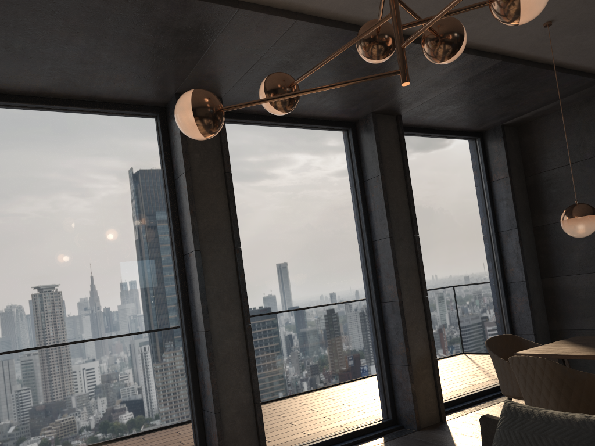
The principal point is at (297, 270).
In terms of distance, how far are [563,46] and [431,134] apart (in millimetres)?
1713

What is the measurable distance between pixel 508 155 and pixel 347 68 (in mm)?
2866

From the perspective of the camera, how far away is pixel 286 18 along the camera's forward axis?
3.04 m

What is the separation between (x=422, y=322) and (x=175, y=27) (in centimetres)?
334

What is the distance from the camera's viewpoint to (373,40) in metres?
2.31

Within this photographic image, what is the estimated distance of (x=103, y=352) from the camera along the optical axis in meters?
3.67

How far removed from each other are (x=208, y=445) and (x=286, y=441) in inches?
29.1

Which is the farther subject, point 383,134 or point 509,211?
point 509,211

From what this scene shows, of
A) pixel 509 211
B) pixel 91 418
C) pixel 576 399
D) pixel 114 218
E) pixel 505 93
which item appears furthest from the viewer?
pixel 509 211

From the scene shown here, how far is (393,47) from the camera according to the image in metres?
2.36

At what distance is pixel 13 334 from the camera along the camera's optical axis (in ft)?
11.2

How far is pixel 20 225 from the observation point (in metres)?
3.49

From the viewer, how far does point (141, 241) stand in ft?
12.8

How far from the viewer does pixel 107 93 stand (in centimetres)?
371

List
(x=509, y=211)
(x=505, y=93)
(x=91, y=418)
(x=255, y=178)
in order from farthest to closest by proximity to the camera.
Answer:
1. (x=509, y=211)
2. (x=505, y=93)
3. (x=255, y=178)
4. (x=91, y=418)

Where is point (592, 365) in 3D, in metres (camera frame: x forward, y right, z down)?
(5.54, 3.18, 1.03)

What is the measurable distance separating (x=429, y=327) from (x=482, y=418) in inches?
100

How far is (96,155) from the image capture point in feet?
12.5

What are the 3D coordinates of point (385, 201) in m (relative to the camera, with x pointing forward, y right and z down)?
(4.82, 0.83, -0.64)

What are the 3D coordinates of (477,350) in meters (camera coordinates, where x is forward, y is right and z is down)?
(5.66, 1.98, 0.89)

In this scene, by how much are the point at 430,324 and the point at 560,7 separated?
2778 mm

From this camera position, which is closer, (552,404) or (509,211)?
(552,404)
